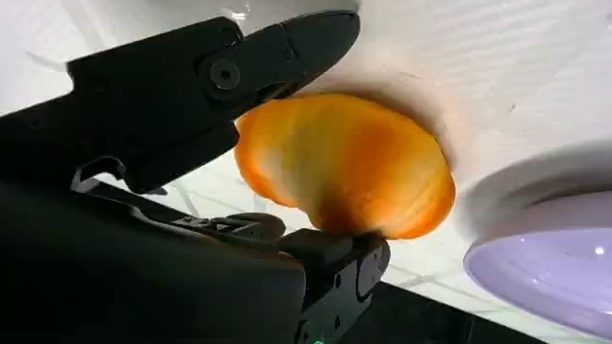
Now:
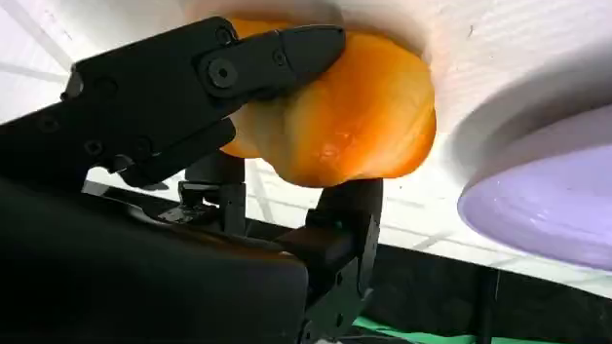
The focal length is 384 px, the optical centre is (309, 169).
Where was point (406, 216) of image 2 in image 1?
[404, 256]
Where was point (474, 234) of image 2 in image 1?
[463, 281]
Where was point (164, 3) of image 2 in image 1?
hidden
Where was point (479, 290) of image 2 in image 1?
[453, 334]
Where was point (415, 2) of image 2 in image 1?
[467, 77]
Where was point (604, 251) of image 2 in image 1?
[589, 316]
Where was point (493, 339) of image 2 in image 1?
out of view
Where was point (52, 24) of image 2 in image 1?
[108, 34]
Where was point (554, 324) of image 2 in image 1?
out of view
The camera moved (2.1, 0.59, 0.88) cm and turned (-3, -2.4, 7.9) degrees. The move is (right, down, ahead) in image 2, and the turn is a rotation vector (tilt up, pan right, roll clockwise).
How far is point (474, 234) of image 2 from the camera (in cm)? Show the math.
Match in image 1: (463, 281)
Lens distortion: small
Corrected for the turn = (463, 281) rotated by (3, 2.4, -7.9) degrees = (493, 238)
Disparity in x = 493 - 474 = 19 px
Pixels from centre = 493 - 309 = 184 px
Depth = (focal length * move right - pixels from centre * move ahead) / disparity = (384 * 2.1 - 184 * 0.88) / 19 = (806.4 - 161.92) / 19 = 644.48 / 19 = 33.9 cm
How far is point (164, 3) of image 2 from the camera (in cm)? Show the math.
Match in image 1: hidden, so can't triangulate
Depth by eye: about 14.3 cm
